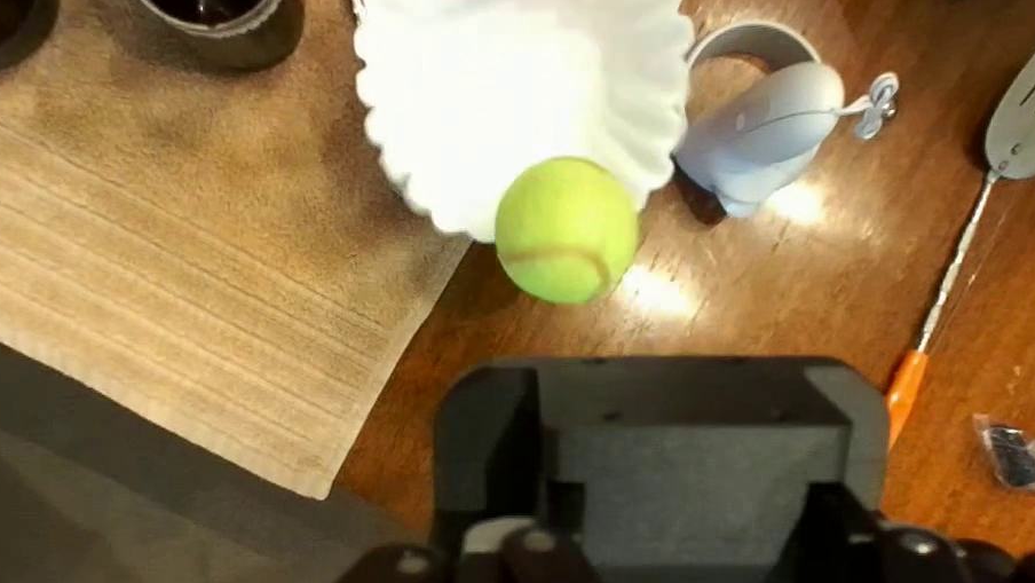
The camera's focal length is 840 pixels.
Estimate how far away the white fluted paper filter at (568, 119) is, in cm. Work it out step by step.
True size ≈ 14.5 cm
Endpoints: (365, 119), (685, 119)
Apparent size = 685 − 365 = 320 px
Distance = focal length × true size / apparent size = 840 × 14.5 / 320 = 38.1 cm
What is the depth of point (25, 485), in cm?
121.9
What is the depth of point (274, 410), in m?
0.476
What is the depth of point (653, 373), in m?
0.165
